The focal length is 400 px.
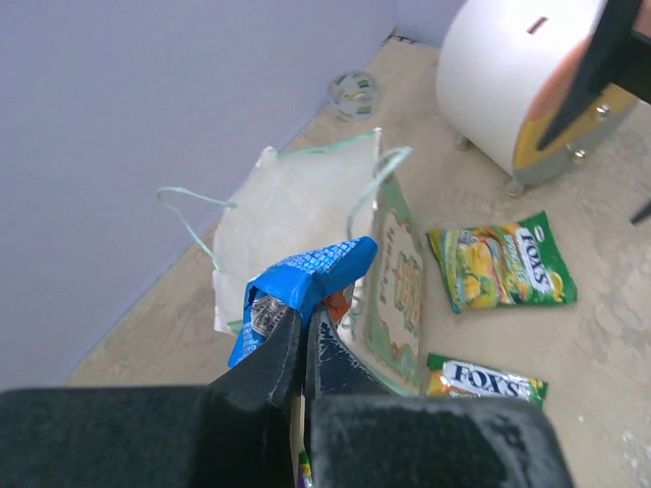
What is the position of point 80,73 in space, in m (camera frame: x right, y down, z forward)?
(-0.296, -0.206, 0.464)

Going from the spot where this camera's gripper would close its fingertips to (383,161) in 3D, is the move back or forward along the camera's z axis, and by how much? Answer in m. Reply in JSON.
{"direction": "forward", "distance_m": 0.210}

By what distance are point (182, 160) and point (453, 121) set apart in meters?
0.425

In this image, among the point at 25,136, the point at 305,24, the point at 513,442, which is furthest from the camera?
the point at 305,24

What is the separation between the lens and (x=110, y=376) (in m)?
0.590

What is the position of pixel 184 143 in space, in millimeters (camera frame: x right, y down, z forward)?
(-227, -161, 612)

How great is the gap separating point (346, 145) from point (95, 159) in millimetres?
356

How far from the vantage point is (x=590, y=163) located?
61.2 cm

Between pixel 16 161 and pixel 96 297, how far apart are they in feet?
0.772

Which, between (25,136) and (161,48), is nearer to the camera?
(25,136)

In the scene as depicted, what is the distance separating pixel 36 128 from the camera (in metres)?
0.454

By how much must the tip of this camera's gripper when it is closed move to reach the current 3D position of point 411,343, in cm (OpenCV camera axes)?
(10.0, 8.4, 30.0)

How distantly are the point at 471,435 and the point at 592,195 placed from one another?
2.217 feet

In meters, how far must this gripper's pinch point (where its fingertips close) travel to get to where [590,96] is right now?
0.285

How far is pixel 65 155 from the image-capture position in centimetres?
49.0

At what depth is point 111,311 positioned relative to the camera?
25.12 inches

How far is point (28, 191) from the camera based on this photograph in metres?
0.477

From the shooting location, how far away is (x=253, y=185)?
40.0 centimetres

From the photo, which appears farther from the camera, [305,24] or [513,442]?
[305,24]

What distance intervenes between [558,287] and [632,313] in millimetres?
89

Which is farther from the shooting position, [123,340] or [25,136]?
[123,340]

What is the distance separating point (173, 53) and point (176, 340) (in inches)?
16.22

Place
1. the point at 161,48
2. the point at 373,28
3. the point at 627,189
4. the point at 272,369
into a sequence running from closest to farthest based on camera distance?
the point at 272,369 → the point at 161,48 → the point at 627,189 → the point at 373,28

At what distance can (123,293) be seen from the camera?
642mm

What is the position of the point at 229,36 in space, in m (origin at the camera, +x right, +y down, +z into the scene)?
(-0.152, -0.316, 0.588)

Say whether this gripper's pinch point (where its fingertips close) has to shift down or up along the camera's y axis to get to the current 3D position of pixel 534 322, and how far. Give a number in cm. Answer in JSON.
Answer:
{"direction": "down", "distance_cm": 7.3}

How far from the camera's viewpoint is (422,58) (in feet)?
2.684
